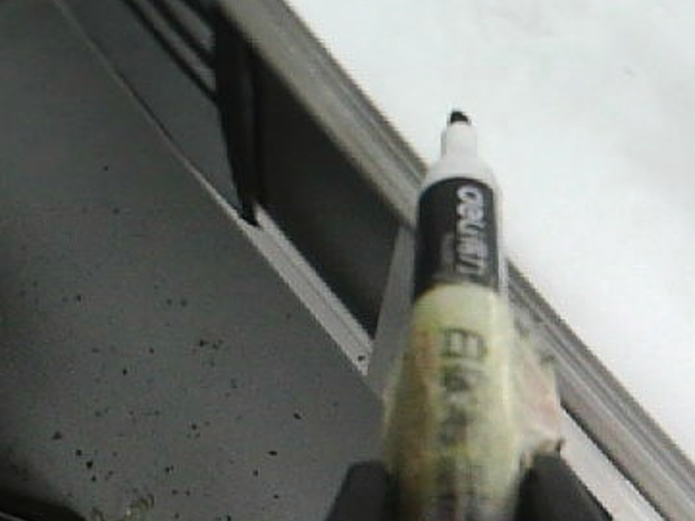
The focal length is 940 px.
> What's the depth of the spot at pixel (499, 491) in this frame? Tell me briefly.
I'd say 0.104 m.
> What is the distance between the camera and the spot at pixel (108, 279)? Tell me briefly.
Its depth is about 1.169 m.
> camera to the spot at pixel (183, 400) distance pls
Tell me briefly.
Roughly 1.116 m.
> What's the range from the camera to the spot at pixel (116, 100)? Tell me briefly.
About 1.248 m from the camera.
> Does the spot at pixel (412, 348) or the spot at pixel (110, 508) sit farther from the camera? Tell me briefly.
The spot at pixel (110, 508), by depth.
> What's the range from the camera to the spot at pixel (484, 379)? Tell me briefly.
I'd estimate 0.117 m.
